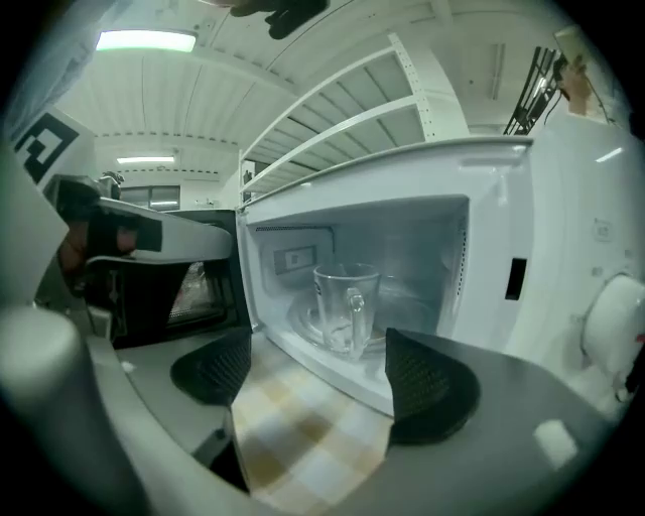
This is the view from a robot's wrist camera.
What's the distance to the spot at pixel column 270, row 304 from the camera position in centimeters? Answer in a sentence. The range from the camera to the spot at pixel column 270, row 304 is 28.6 centimetres.
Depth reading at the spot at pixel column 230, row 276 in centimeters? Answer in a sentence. The distance between the lens and the spot at pixel column 230, row 276 is 23.6 centimetres.
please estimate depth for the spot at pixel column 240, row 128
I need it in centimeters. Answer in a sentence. Looking through the camera, the spot at pixel column 240, row 128 is about 205.2 centimetres away.
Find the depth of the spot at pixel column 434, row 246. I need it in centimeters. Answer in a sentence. The camera depth at the spot at pixel column 434, row 246 is 26.9 centimetres.
